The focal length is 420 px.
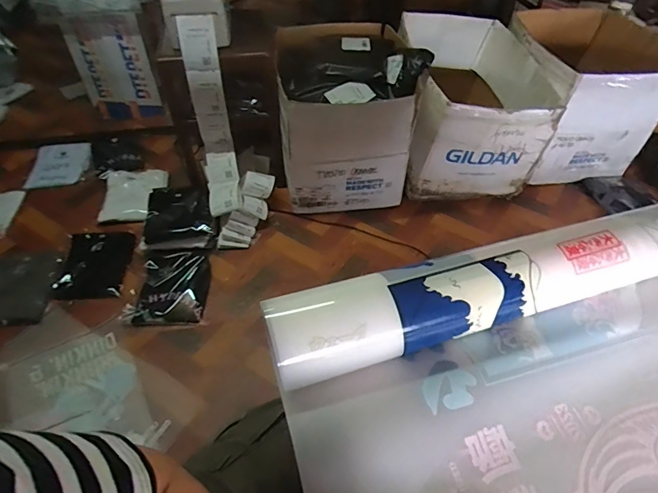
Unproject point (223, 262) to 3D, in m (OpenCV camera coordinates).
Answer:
(-0.340, 0.052, 1.347)

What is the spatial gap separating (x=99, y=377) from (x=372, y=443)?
930 mm

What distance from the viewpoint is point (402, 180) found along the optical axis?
4.821 ft

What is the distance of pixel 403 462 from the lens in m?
0.41

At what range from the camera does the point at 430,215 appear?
149.3cm

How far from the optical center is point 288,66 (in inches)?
56.40

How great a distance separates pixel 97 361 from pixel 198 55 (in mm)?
904

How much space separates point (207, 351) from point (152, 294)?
9.68 inches

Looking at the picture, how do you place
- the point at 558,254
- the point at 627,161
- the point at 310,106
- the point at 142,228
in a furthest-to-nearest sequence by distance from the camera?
the point at 627,161 > the point at 142,228 > the point at 310,106 > the point at 558,254

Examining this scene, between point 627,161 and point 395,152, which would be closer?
point 395,152

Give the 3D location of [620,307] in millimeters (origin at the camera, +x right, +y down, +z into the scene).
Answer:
(363, 76, 522)

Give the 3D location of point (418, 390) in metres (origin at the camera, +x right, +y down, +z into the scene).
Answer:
(0.097, 0.155, 0.450)

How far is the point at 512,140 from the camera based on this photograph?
53.27 inches

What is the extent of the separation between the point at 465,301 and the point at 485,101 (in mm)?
1654

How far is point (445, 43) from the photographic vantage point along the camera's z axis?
1.62 m

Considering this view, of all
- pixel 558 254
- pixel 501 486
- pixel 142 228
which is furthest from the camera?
pixel 142 228

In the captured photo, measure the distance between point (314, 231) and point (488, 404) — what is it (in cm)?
108.7

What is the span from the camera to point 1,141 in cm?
142.2

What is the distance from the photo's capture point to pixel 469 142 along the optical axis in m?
1.35

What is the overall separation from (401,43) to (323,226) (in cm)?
71.8

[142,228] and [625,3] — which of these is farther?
[625,3]

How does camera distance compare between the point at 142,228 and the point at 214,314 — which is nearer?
the point at 214,314

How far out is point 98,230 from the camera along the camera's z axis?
1.37 m
